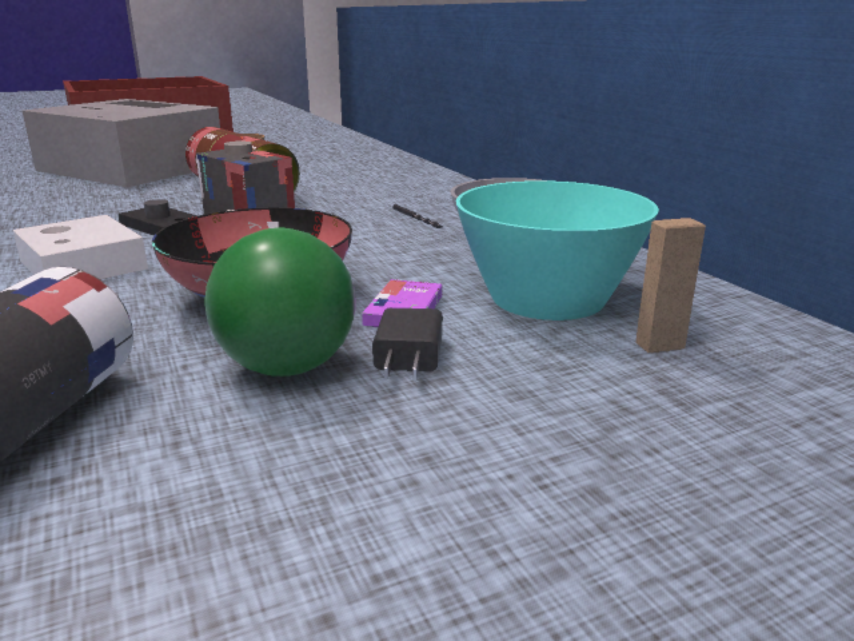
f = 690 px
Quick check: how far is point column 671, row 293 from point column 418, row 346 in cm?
12.4
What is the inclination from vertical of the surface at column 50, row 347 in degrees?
27
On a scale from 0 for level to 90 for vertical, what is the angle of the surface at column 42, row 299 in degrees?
24
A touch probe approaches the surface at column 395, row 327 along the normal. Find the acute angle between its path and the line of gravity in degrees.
0
